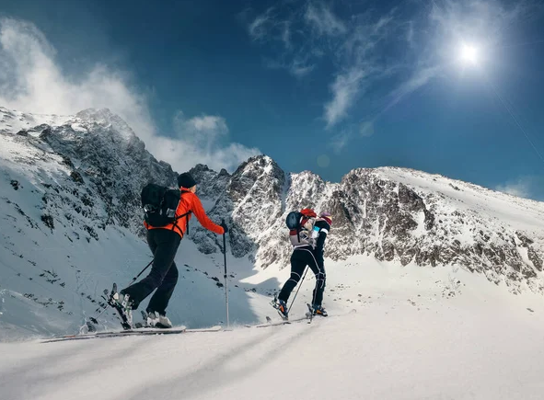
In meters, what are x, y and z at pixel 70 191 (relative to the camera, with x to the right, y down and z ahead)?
(-18.87, -0.77, 27.89)

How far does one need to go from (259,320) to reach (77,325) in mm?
15303

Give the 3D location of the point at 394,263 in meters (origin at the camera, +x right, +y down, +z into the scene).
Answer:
(22.48, 11.67, 54.91)

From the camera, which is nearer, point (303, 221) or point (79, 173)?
point (303, 221)

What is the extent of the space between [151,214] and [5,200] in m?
16.8

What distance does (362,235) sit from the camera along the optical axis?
63.8m

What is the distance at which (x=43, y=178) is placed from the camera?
24699mm

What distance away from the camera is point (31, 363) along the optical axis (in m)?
2.48

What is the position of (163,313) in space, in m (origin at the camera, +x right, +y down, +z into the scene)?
(-1.92, 2.00, 5.27)

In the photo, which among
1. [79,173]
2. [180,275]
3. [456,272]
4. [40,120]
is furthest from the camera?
[40,120]

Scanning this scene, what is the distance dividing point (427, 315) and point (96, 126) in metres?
89.7

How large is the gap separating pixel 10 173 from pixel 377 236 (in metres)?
58.0

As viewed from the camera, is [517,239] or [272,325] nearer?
[272,325]

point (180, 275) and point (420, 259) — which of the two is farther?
point (420, 259)

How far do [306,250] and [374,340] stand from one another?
144 inches

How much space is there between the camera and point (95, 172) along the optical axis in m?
44.5

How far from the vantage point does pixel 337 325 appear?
4.97m

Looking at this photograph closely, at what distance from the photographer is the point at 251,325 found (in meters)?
5.39

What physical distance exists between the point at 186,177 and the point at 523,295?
5301 cm

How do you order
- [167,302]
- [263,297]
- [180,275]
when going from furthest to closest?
[263,297]
[180,275]
[167,302]

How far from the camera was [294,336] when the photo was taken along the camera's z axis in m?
4.12

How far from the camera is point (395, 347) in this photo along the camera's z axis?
355 cm

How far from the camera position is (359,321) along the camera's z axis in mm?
5233
